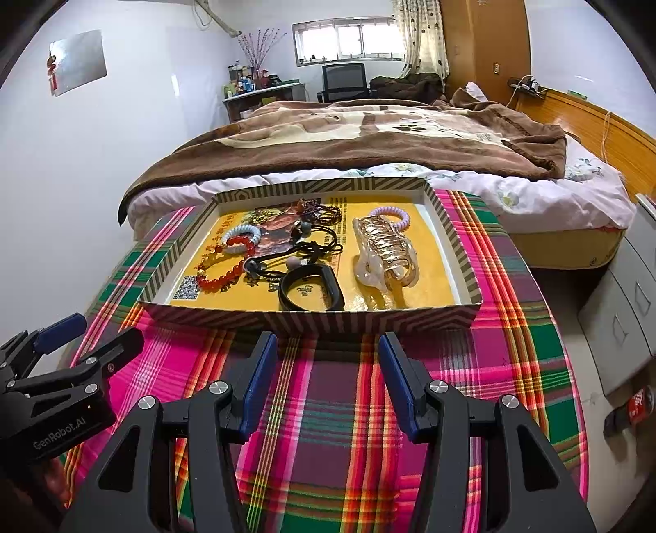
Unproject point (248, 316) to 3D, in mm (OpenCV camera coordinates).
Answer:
(-62, 32, 193)

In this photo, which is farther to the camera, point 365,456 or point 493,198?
point 493,198

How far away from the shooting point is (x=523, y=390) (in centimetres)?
13.8

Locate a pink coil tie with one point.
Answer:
(392,215)

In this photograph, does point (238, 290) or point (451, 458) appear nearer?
point (451, 458)

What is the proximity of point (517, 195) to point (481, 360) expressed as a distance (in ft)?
1.784

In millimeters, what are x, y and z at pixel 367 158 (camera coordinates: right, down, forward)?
(107, -301, 595)

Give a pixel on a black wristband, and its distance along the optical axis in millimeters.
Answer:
[312,289], 239 millimeters

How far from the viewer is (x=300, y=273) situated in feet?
0.811

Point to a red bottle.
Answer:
[640, 404]

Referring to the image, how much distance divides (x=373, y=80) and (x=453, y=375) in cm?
246.9

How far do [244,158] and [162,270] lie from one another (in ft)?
1.871

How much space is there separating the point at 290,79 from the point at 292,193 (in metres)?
2.602

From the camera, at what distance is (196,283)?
0.267 m

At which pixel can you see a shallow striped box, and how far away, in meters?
(312, 320), 0.190 meters

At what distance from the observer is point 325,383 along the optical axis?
0.580 ft

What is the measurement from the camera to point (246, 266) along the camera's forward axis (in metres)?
0.260

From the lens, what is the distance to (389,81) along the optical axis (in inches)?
68.21

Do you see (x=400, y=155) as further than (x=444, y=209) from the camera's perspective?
Yes

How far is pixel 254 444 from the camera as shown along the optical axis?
14.5 centimetres

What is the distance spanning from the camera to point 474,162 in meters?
0.599

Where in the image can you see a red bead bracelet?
(222, 267)
